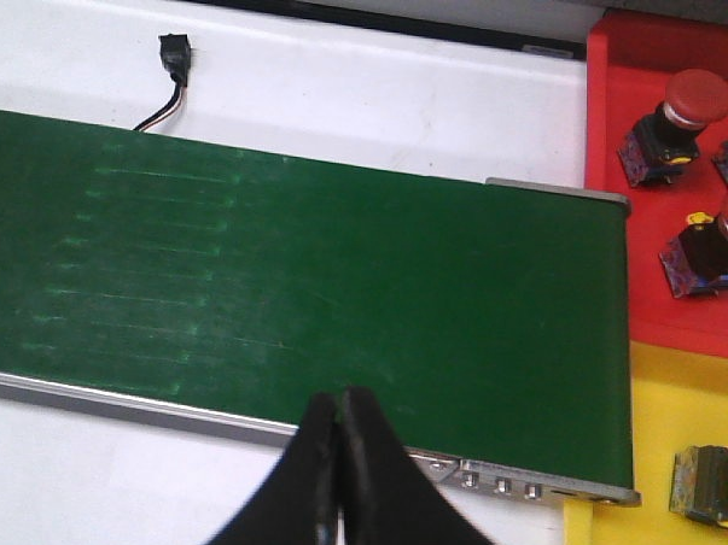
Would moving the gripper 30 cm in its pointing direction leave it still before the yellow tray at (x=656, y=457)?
nope
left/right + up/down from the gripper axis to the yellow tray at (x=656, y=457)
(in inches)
right 6.8 in, down 5.5 in
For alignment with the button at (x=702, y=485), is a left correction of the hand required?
nope
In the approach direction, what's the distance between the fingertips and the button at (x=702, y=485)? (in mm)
approximately 146 mm
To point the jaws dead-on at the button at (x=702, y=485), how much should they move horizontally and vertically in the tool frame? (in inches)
right 7.0 in, down 5.2 in
